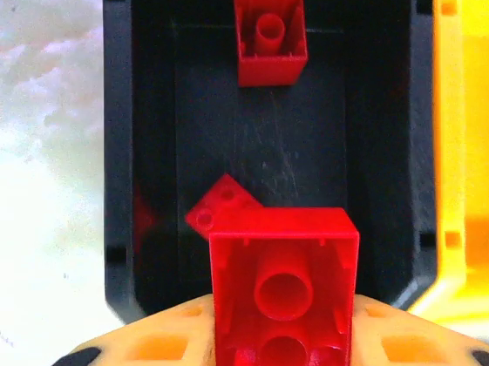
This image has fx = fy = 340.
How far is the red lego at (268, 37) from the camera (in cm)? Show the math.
Actual size ≈ 3.3 cm
Edge pixels: (237, 39), (305, 35)
Apparent size = sqrt((305 - 237)^2 + (39 - 35)^2) = 68 px
Depth = focal length * actual size / apparent size = 340 * 3.3 / 68 = 16.5 cm
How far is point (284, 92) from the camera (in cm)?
19.8
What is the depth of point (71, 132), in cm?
18.7
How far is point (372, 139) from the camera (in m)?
0.165
